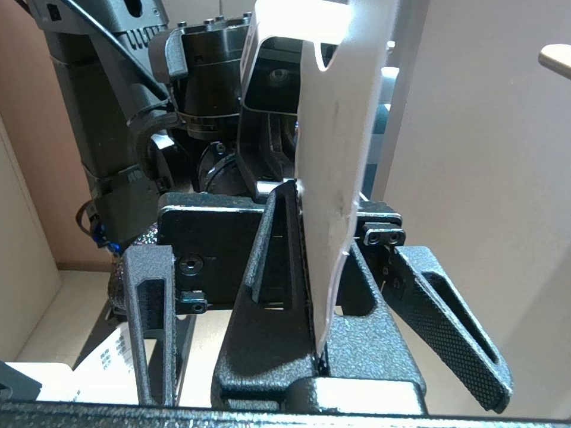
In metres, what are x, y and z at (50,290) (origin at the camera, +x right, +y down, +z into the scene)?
(-0.820, 0.270, 1.270)

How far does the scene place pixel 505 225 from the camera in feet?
1.683

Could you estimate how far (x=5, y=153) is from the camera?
3.637 feet

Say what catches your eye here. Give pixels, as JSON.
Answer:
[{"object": "card", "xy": [335, 178]}]

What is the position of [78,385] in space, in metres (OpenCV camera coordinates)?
(-0.152, 0.126, 0.266)

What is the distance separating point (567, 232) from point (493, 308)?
16.6cm

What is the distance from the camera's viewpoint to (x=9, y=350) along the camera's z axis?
42.84 inches

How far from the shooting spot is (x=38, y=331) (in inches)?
47.21

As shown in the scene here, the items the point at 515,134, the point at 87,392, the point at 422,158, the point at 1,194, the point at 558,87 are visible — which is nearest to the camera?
the point at 87,392

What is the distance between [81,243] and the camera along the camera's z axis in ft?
4.402

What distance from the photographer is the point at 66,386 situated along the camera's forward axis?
254 mm

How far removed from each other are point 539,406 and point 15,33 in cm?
135.0

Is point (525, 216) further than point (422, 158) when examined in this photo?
No

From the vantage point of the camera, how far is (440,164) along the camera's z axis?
2.395ft

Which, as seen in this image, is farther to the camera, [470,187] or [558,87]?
[470,187]

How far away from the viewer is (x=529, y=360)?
44.5 cm

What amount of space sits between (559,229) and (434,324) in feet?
1.239

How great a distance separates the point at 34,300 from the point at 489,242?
1308mm
